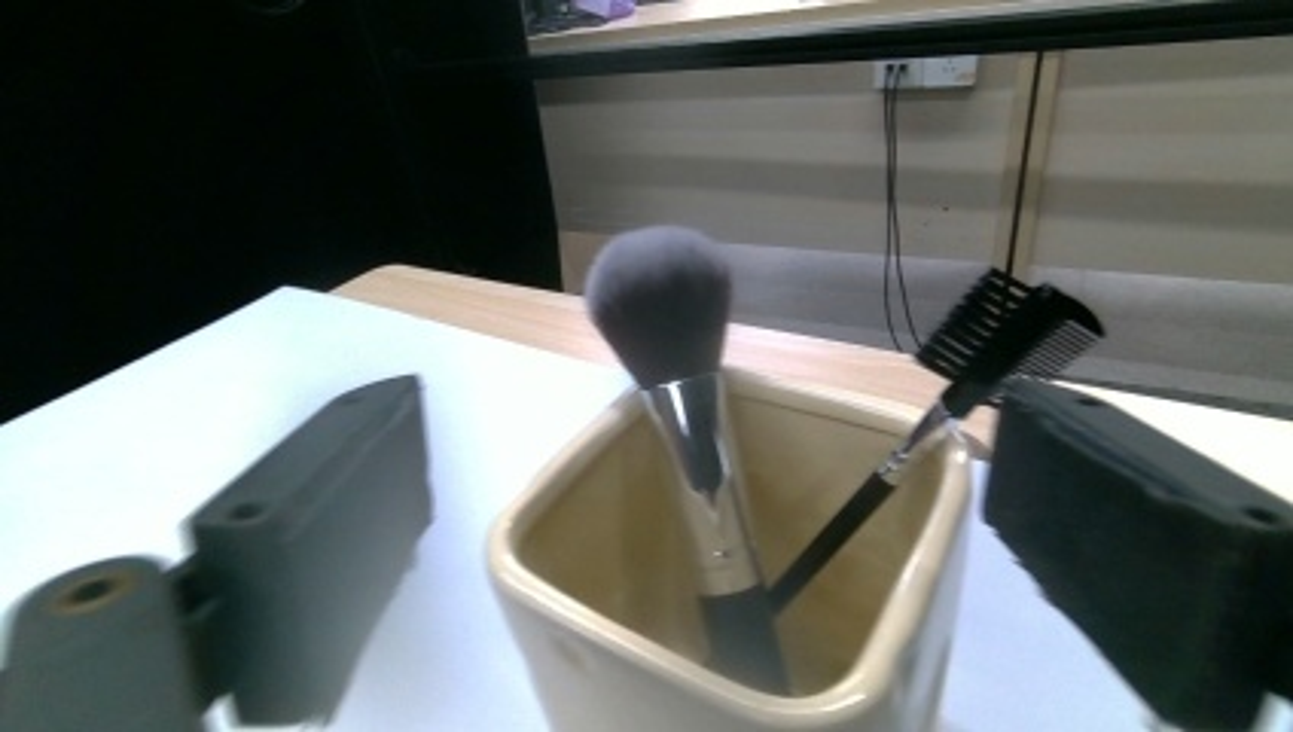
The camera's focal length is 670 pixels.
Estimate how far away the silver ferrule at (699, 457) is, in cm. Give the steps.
Physical span ≈ 4.9 cm
Opposite edges: (681, 383), (733, 590)
Span in the image = √((733 − 681)² + (590 − 383)²) = 213 px
Distance = focal length × physical span / span in the image = 670 × 4.9 / 213 = 15.4 cm
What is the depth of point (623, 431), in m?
0.162
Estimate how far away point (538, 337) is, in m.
0.477
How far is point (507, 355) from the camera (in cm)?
42.1
